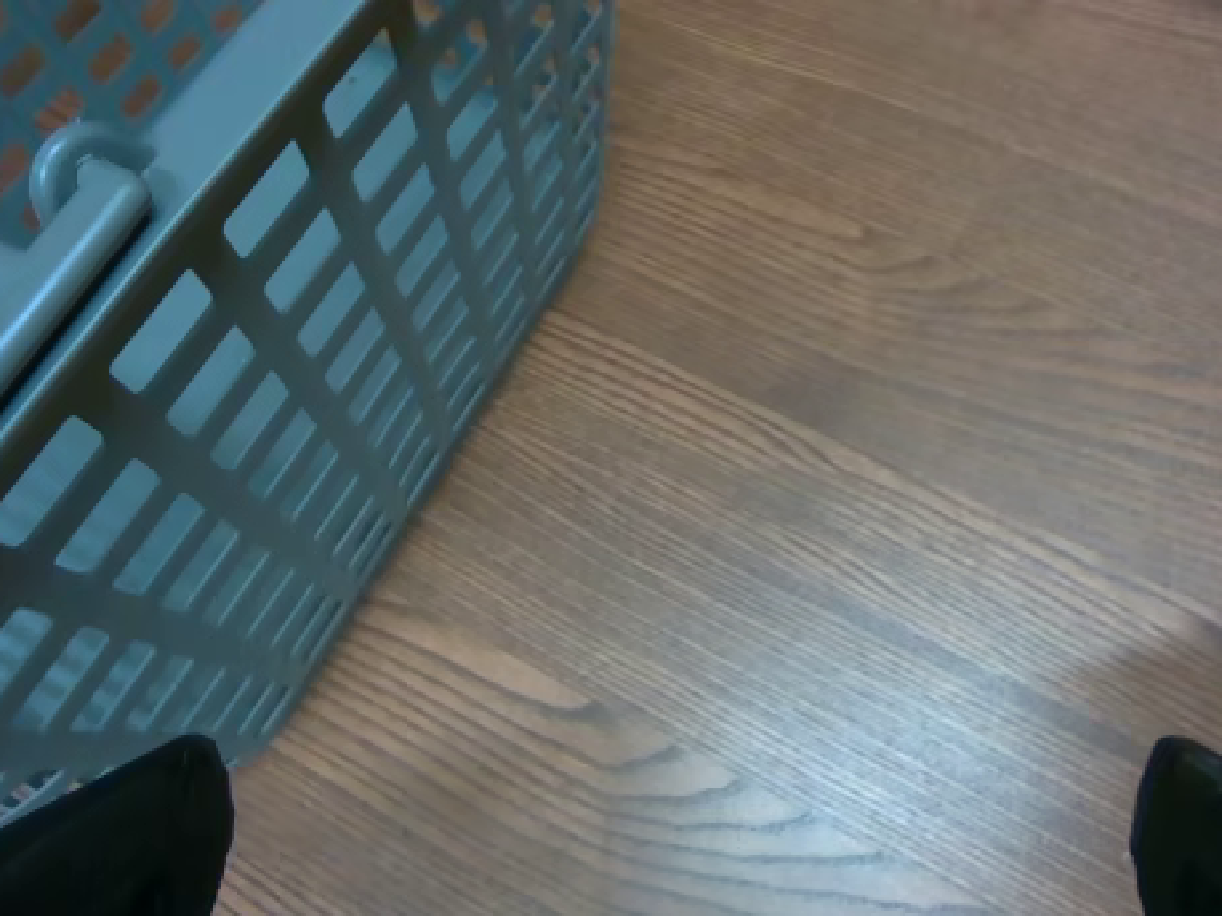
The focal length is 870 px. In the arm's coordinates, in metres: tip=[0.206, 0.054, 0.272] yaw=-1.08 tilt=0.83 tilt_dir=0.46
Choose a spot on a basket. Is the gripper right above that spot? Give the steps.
Basket: at (115, 435)
Where the gripper would land: (642, 812)
Gap right in the image ~ -0.107 m
Gap up in the image ~ 0.066 m
Image right, in the arm's axes = (cos(yaw), sin(yaw)) = (cos(-1.08), sin(-1.08)) = (0.471, -0.882)
Image up, in the arm's axes = (-sin(yaw), cos(yaw)) = (0.882, 0.471)
Move = gap right * image right + gap up * image up = -0.107 * (0.471, -0.882) + 0.066 * (0.882, 0.471) = (0.008, 0.125) m
Target = tip + move = (0.206, 0.054) + (0.008, 0.125) = (0.214, 0.179) m
Length of the move = sqrt(0.008**2 + 0.125**2) = 0.125 m
Lined up (within 0.02 m)? 0.125 >= 0.02, so no
